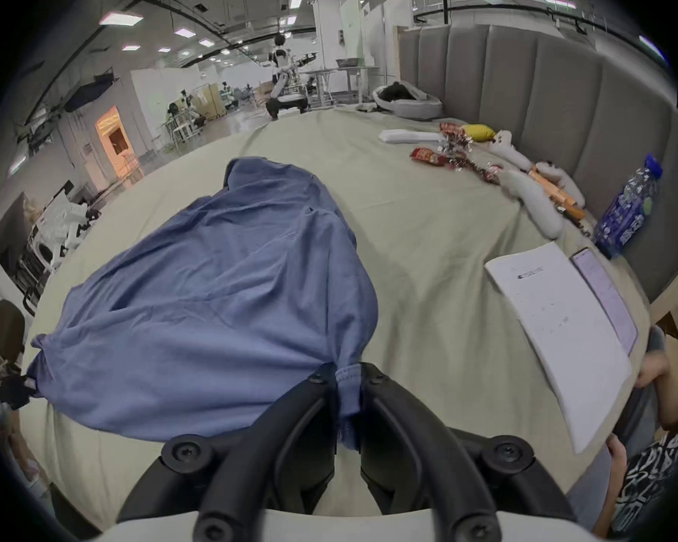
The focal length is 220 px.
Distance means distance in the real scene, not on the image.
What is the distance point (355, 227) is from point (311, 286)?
3.77 inches

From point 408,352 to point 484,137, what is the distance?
55.3 centimetres

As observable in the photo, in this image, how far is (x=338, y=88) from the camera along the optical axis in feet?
11.681

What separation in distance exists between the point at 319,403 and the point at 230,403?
104 millimetres

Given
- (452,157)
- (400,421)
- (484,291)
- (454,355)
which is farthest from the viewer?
(452,157)

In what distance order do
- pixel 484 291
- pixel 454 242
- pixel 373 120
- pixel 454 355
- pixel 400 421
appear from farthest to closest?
pixel 373 120 → pixel 454 242 → pixel 484 291 → pixel 454 355 → pixel 400 421

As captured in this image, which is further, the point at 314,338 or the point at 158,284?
the point at 158,284

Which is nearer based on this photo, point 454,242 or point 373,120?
point 454,242

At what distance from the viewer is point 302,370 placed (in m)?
0.135

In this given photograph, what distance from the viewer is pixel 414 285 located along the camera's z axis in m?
0.176

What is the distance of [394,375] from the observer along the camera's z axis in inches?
5.25

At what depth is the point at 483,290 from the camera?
164 mm

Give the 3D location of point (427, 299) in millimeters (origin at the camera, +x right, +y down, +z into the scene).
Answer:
(72, 23, 167)

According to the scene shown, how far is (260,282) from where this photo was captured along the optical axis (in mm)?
180

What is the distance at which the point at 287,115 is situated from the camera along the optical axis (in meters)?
2.582

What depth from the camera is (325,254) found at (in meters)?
0.180

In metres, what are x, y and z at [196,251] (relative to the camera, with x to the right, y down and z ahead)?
(-0.175, -0.025, 0.229)

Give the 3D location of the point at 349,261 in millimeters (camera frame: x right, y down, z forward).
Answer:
(8, -8, 169)

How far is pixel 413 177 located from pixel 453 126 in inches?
11.76

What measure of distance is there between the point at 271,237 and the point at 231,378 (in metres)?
0.143

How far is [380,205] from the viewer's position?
25.1 centimetres

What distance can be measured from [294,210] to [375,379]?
21.1cm

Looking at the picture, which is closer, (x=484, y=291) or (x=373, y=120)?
(x=484, y=291)
